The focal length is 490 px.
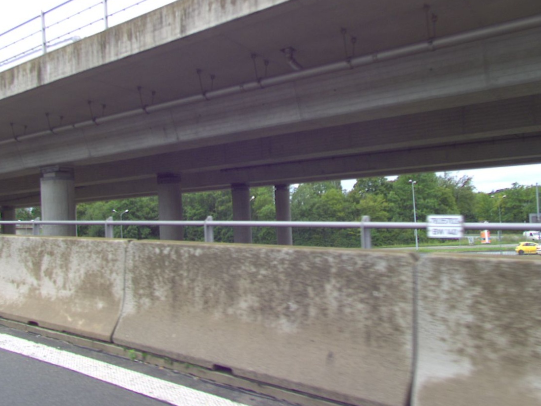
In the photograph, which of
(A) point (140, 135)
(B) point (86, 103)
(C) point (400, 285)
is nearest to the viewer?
(B) point (86, 103)

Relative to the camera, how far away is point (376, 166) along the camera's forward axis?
26.5 metres

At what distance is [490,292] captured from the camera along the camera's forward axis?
115 ft

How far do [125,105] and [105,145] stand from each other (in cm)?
215

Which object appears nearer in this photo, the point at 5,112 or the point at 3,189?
the point at 5,112

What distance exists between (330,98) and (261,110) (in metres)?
1.84

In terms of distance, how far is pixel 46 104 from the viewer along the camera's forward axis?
43.1 ft

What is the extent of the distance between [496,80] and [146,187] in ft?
97.1

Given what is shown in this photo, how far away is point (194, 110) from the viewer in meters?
13.1

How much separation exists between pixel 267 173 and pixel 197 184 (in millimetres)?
5765

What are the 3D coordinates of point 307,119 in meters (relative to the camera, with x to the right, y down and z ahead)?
(0.86, -1.89, 11.53)

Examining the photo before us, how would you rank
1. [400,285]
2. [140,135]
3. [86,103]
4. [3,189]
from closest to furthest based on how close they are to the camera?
[86,103] → [140,135] → [3,189] → [400,285]

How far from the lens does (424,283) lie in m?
39.8

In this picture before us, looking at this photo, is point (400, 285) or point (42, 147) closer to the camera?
point (42, 147)

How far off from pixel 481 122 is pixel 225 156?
1057 centimetres

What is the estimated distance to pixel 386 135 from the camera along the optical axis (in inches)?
708

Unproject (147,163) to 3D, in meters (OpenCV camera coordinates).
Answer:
(-6.27, -1.95, 24.68)

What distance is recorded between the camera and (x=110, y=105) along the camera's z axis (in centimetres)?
1348

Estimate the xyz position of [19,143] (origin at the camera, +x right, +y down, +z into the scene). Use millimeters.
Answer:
(-8063, -1859, 15278)

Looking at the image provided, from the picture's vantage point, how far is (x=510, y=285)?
3660 cm

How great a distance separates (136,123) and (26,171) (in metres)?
6.64

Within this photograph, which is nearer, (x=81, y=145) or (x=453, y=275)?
(x=81, y=145)

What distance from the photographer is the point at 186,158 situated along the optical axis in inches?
915
